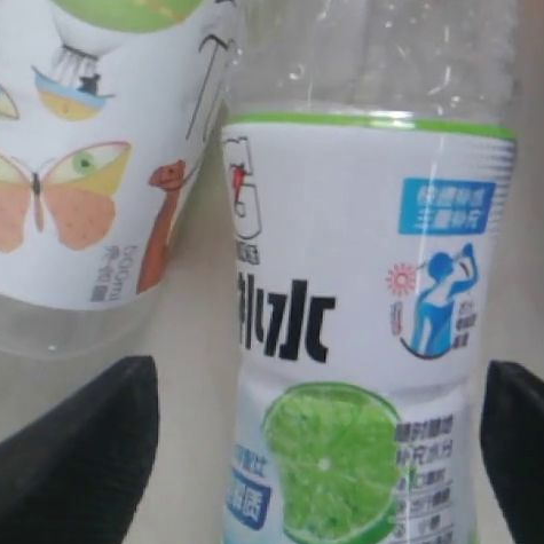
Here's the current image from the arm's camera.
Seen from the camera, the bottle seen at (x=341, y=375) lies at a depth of ten centimetres.
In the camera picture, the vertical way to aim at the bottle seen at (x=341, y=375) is up.
